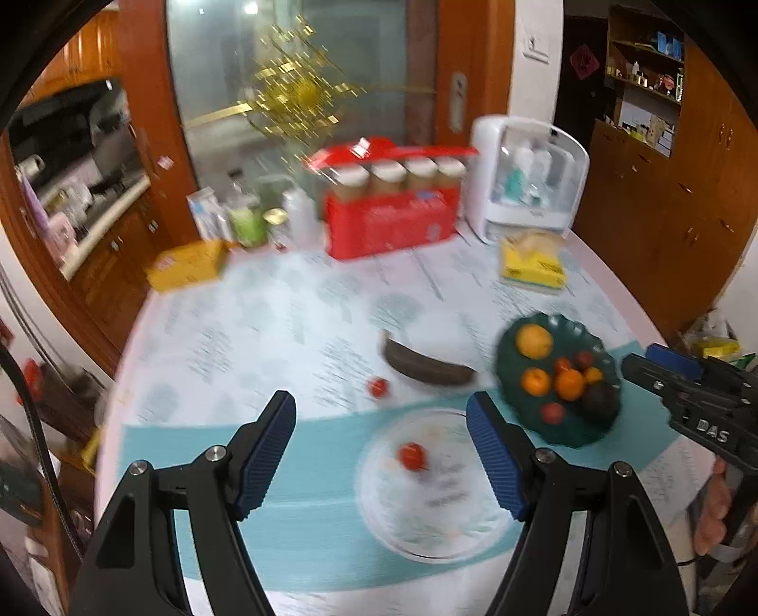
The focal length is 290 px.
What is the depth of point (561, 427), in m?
0.323
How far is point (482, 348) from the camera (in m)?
0.430
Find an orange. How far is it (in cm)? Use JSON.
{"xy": [569, 384], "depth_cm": 33.3}
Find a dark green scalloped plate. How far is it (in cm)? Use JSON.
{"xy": [572, 339], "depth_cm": 41.5}
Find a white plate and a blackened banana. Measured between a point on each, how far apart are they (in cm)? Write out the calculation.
White plate: at (440, 514), depth ≈ 27.5 cm
Blackened banana: at (417, 366), depth ≈ 37.8 cm
Offset in the image plane ≈ 16.2 cm
Depth offset = 37.8 - 27.5 = 10.3 cm
Distance = √(offset in the image plane² + depth offset²) = √(16.2² + 10.3²) = 19.2 cm
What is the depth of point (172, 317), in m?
0.481
